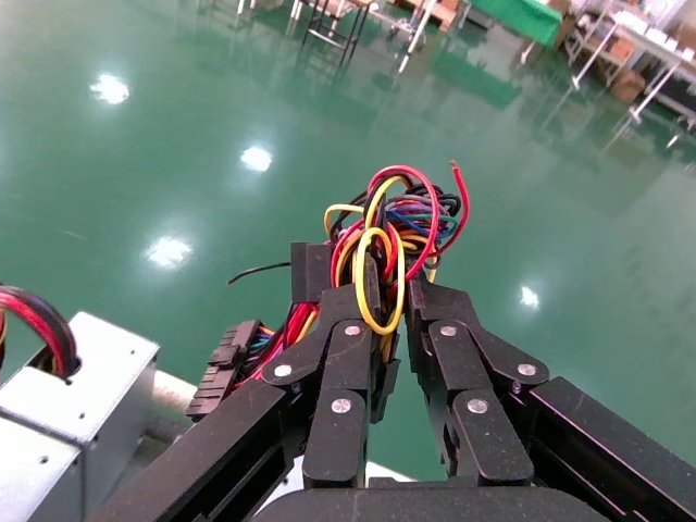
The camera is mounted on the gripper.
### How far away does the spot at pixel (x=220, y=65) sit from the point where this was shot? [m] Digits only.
2.697

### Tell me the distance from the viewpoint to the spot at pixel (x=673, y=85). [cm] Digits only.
518.7

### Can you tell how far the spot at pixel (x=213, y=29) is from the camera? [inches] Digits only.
118.2

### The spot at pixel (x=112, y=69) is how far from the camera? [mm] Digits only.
2284

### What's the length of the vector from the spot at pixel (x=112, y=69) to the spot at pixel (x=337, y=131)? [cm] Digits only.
114.2

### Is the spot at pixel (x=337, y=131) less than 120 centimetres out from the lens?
no

